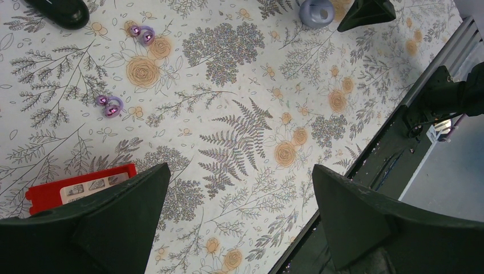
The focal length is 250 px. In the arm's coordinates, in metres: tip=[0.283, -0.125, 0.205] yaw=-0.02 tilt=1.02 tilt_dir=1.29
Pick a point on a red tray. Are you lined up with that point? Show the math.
Red tray: at (80, 185)
Spot straight below the gripper: (183, 166)
Gap right in the picture ≈ -0.117 m
Gap up in the picture ≈ -0.022 m
Picture right, in the arm's axes = (cos(yaw), sin(yaw)) = (cos(-0.02), sin(-0.02)) = (1.000, -0.020)
Picture up, in the arm's axes = (-sin(yaw), cos(yaw)) = (0.020, 1.000)
Move = gap right · picture right + gap up · picture up = -0.117 · (1.000, -0.020) + (-0.022) · (0.020, 1.000) = (-0.117, -0.020) m
Goal = tip + move = (0.283, -0.125) + (-0.117, -0.020) = (0.166, -0.145) m
Distance to move = √((-0.117)² + (-0.020)²) = 0.119 m
Lined up (within 0.02 m)? 0.119 ≥ 0.02, so no
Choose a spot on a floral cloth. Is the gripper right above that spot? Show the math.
Floral cloth: at (240, 85)
Spot straight below the gripper: (183, 166)
Gap right in the picture ≈ 0.079 m
Gap up in the picture ≈ 0.119 m
Picture right, in the arm's axes = (cos(yaw), sin(yaw)) = (cos(-0.02), sin(-0.02)) = (1.000, -0.020)
Picture up, in the arm's axes = (-sin(yaw), cos(yaw)) = (0.020, 1.000)
Move = gap right · picture right + gap up · picture up = 0.079 · (1.000, -0.020) + 0.119 · (0.020, 1.000) = (0.081, 0.117) m
Goal = tip + move = (0.283, -0.125) + (0.081, 0.117) = (0.364, -0.008) m
Distance to move = √(0.081² + 0.117²) = 0.142 m
Lined up (within 0.02 m)? 0.142 ≥ 0.02, so no
